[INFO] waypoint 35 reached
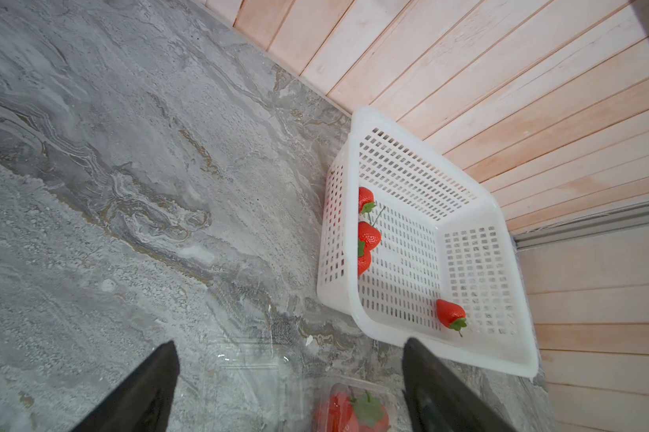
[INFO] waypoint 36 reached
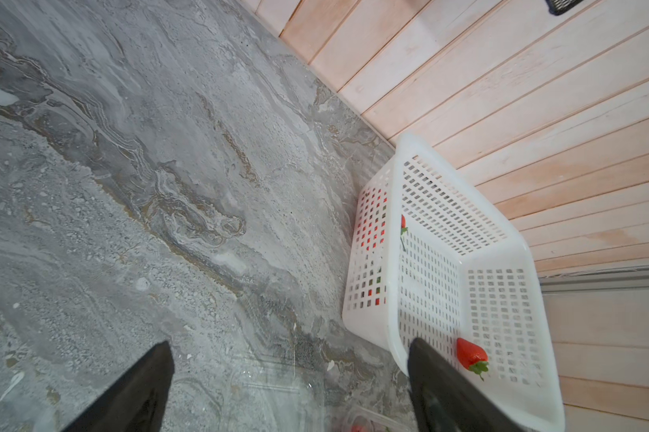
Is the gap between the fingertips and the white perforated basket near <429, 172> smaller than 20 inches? Yes
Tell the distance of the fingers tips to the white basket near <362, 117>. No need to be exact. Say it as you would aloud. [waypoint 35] Eleven inches
